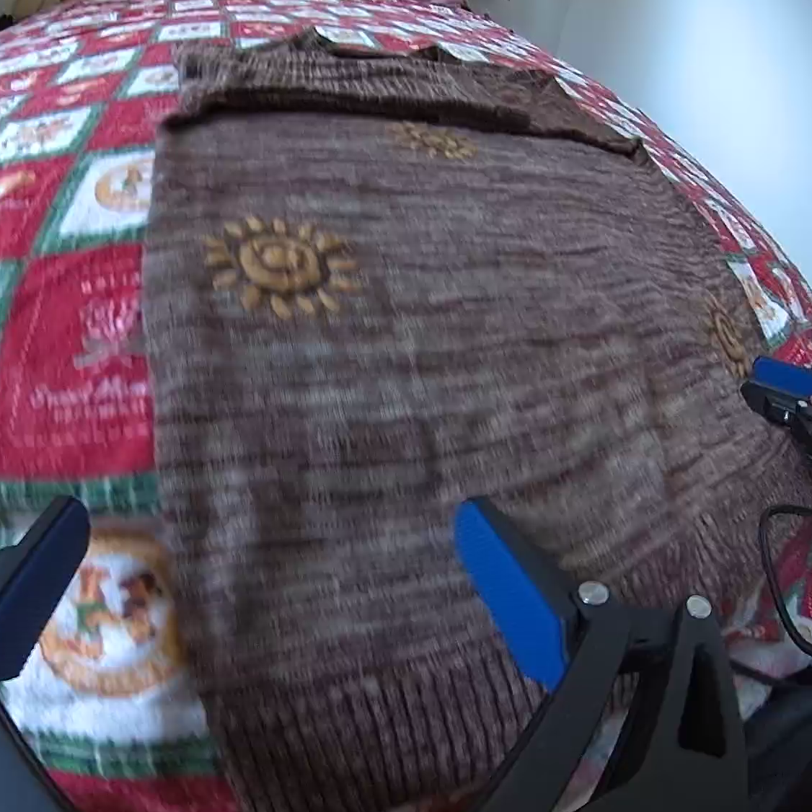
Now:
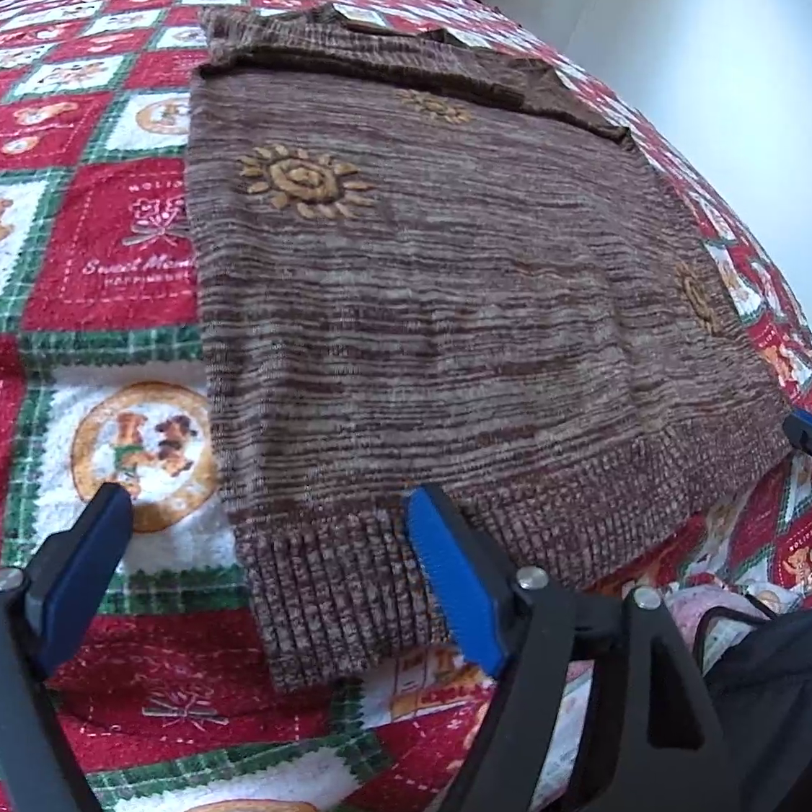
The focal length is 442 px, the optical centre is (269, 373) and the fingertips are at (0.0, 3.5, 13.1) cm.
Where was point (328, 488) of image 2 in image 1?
[306, 660]
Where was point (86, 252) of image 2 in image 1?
[35, 377]
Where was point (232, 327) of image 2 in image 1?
[193, 479]
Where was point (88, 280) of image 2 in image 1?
[37, 415]
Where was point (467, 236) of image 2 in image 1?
[478, 315]
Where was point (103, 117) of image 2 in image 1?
[60, 191]
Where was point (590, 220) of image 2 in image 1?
[614, 265]
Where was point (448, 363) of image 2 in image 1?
[453, 493]
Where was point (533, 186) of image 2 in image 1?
[549, 231]
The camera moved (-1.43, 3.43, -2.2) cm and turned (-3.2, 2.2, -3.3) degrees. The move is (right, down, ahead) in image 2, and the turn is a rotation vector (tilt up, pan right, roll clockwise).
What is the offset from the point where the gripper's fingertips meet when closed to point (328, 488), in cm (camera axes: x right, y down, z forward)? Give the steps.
Match in image 1: (306, 660)
Lens distortion: too large to triangulate
Estimated depth ~ 11.6 cm
Right of the camera = (x - centre x) * depth / focal length = (328 - 269) * 11.6 / 442 = 1.5 cm
Down from the camera = (y - centre y) * depth / focal length = (488 - 373) * 11.6 / 442 = 3.0 cm
Offset = (right, down, depth) - fingertips = (1.5, 3.0, 11.6) - (0.0, 3.5, 13.1) = (1.5, -0.5, -1.5) cm
Between the fingers? yes
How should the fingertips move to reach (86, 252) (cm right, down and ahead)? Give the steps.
Match in image 1: (35, 377)
Lens distortion: too large to triangulate
Estimated depth ~ 15.1 cm
Right of the camera ~ -6.8 cm
Down from the camera ~ -4.5 cm
Offset = (right, down, depth) - fingertips = (-6.8, -4.5, 15.1) - (0.0, 3.5, 13.1) = (-6.8, -8.0, 2.0) cm
Between the fingers? no
